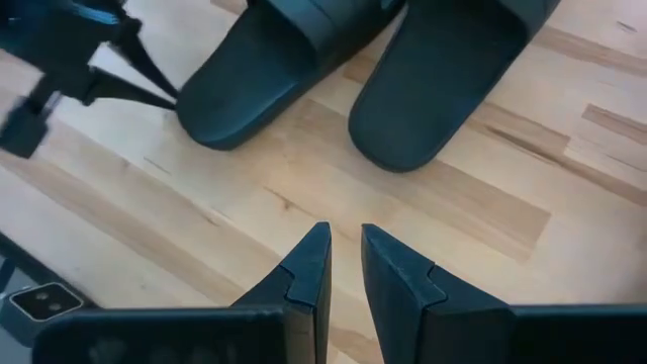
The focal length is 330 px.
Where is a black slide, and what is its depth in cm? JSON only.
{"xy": [459, 41], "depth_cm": 24.3}
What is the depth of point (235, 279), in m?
0.296
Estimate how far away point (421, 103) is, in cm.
24.8
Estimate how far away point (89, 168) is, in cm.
33.3
